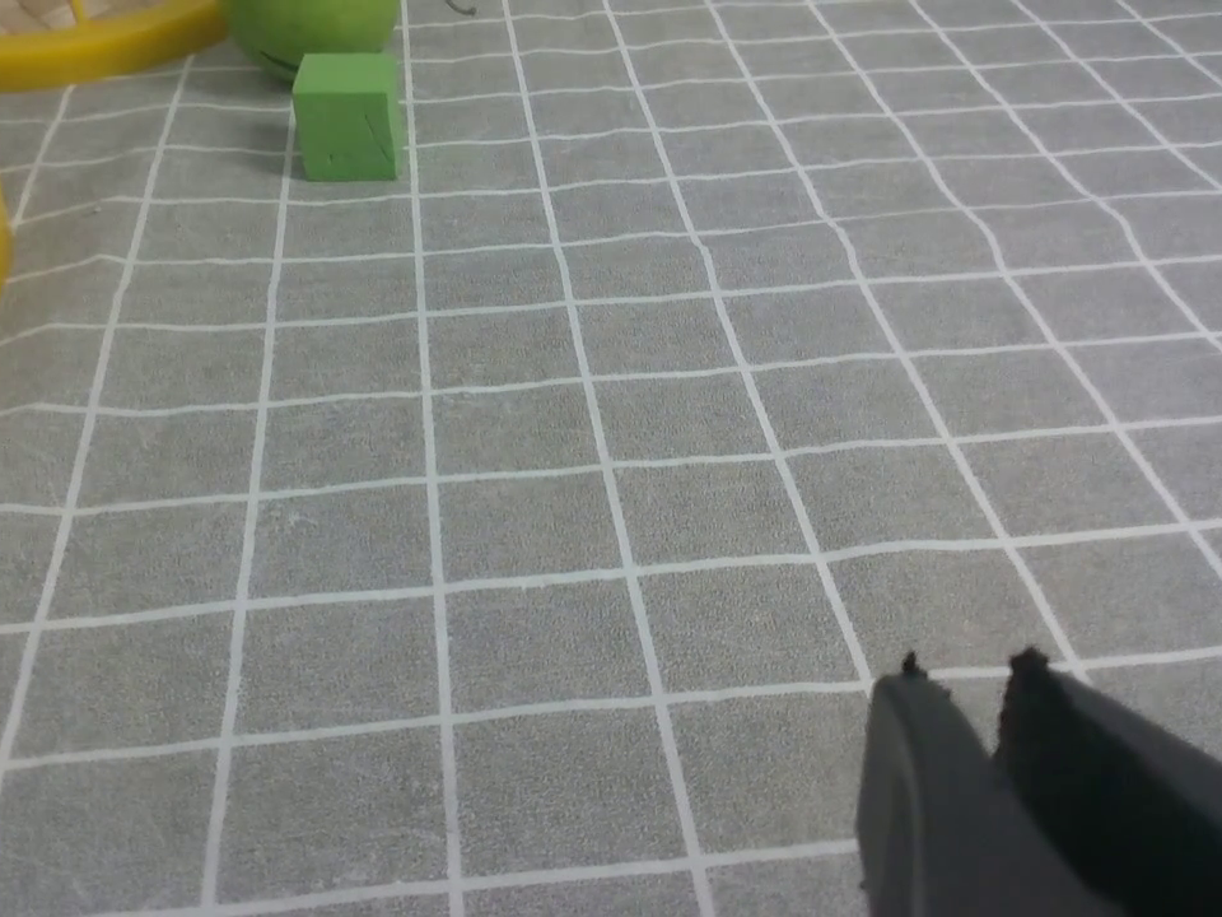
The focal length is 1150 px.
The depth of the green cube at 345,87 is 417 millimetres.
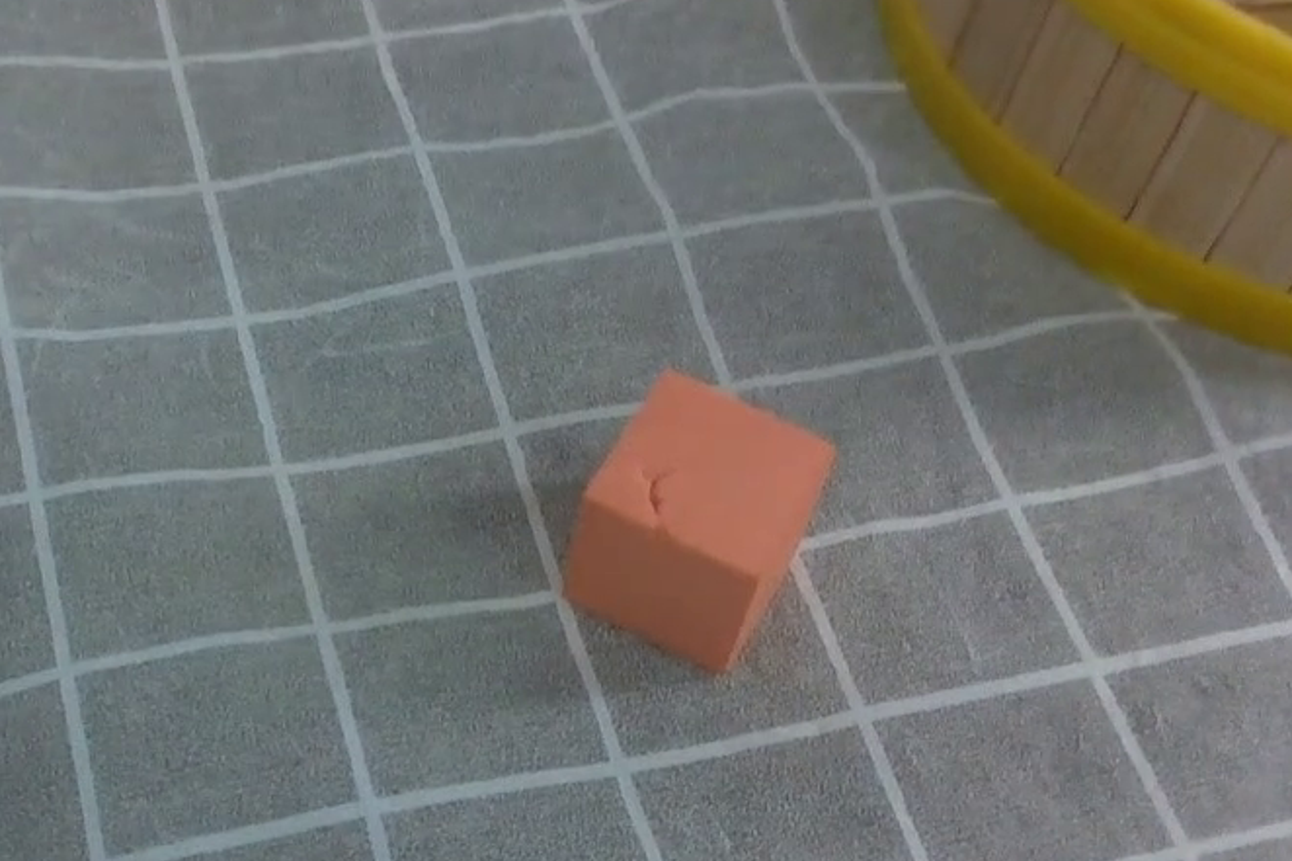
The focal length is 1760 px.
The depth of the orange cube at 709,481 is 316 millimetres.
